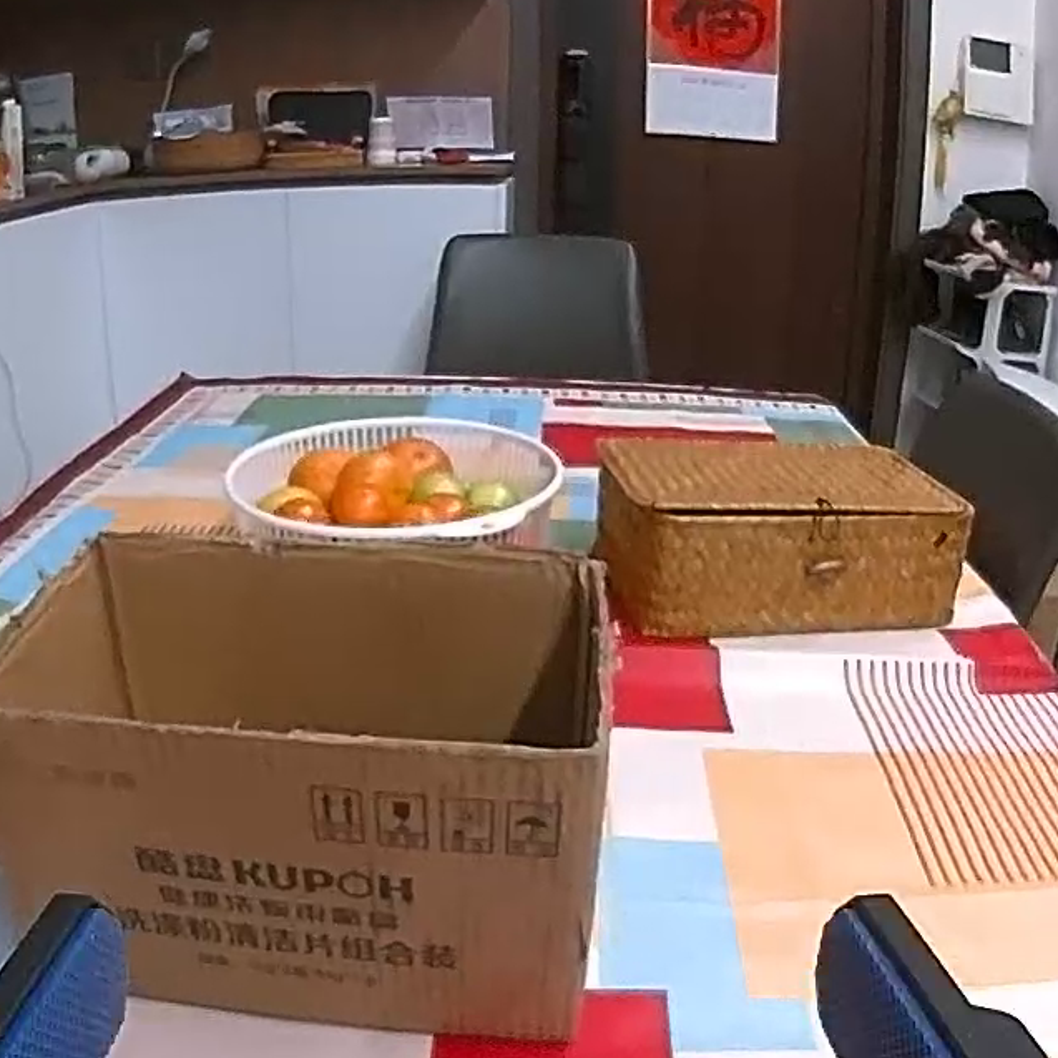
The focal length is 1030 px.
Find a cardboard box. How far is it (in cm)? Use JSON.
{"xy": [323, 774], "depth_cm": 32.3}
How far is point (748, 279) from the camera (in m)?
2.47
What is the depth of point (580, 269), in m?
1.82
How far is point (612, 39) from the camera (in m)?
2.21
